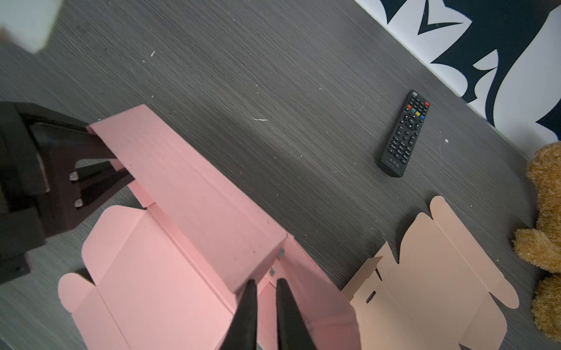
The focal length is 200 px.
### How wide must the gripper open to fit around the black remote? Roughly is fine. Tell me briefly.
That'd be about 45 mm.

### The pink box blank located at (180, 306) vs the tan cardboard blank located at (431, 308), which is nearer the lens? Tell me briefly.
Closer: the pink box blank

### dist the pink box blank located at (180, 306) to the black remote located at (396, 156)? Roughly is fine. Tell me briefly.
Approximately 359 mm.

